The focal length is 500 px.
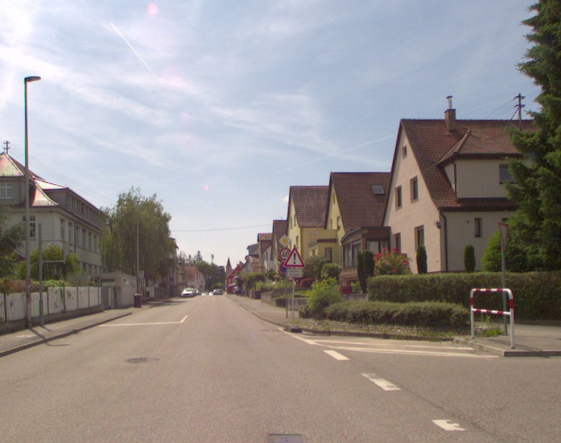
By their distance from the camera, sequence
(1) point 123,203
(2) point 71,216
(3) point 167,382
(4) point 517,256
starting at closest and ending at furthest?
(3) point 167,382, (4) point 517,256, (2) point 71,216, (1) point 123,203

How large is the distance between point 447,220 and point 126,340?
58.9 ft

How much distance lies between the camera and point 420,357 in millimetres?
9984

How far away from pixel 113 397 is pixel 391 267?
18.3 meters

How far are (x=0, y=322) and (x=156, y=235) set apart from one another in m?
33.3

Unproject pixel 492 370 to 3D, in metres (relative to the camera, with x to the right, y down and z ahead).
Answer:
(3.49, 2.47, 8.49)

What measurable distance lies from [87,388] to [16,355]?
19.1 ft

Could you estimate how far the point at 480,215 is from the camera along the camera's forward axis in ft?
87.7

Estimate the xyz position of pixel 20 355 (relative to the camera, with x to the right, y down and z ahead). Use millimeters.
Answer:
(-6503, 3259, 11572)

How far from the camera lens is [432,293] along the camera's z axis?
19.3m

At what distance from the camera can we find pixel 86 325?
19.9 metres

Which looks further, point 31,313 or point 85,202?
point 85,202

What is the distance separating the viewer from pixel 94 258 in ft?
174

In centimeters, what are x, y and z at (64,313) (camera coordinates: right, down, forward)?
(-1074, 444, 2341)

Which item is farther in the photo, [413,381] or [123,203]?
[123,203]

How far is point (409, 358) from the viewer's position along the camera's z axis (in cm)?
983

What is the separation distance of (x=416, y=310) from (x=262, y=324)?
24.0 feet

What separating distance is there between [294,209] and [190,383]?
54.9 meters

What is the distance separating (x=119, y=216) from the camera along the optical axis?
4746 centimetres

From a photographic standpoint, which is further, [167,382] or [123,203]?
[123,203]

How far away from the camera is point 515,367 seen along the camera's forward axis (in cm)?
880

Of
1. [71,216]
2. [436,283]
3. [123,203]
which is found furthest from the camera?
[123,203]

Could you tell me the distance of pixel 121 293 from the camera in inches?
1534
